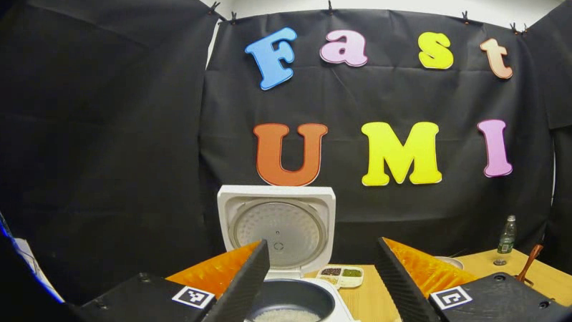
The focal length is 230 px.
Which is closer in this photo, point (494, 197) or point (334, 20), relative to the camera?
point (494, 197)

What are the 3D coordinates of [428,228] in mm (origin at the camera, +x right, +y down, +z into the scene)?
(542, 321, 738)

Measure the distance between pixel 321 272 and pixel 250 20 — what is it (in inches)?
52.06

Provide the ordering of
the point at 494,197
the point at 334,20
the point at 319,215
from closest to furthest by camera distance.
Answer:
the point at 319,215
the point at 494,197
the point at 334,20

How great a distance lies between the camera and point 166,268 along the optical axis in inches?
28.23

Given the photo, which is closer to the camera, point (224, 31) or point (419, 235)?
point (419, 235)

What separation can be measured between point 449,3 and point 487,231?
5.007 feet

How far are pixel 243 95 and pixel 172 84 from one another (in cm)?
32.3

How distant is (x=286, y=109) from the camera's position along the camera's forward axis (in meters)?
0.921

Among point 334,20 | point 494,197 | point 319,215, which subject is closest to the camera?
point 319,215

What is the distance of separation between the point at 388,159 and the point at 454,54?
0.657 meters

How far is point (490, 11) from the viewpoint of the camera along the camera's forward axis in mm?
683

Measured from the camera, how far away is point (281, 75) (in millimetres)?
929

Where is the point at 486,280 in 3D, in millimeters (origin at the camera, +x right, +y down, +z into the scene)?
(80, 63, 55)

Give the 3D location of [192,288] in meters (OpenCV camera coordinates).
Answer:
(-0.045, 0.065, 0.082)

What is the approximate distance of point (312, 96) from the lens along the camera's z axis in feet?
2.945

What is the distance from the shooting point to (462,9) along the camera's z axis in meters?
0.728

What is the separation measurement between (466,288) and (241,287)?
0.335 feet

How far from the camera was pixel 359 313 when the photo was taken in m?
0.432

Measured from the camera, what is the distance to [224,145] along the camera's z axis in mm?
942

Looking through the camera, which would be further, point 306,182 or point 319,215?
point 306,182

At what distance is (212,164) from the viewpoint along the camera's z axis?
3.086ft

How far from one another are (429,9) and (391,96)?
2.310ft
